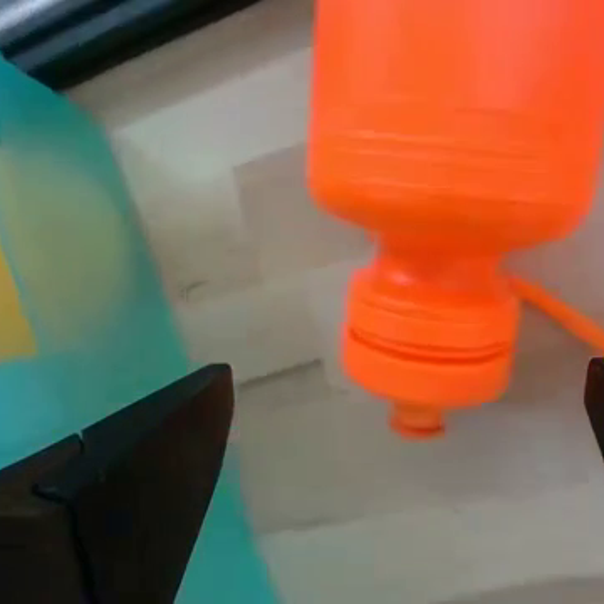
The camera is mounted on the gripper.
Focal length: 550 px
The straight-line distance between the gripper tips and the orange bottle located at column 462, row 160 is 49 millimeters.
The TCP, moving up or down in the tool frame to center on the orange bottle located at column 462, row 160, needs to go 43 millimeters up.
